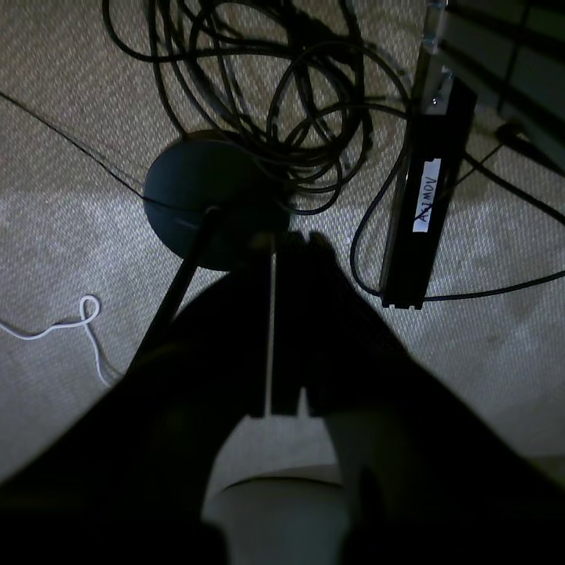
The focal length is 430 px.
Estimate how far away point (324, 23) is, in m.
0.531
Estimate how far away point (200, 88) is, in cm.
59.0
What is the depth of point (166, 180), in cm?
66.5
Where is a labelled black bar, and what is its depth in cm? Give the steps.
Location: (424, 196)
Edges: (398, 186), (448, 199)
Size in pixels = √((448 - 398)² + (199 - 186)²) = 52 px
True size ≈ 7.6 cm
Depth = focal length × true size / size in pixels = 430 × 7.6 / 52 = 62.8 cm
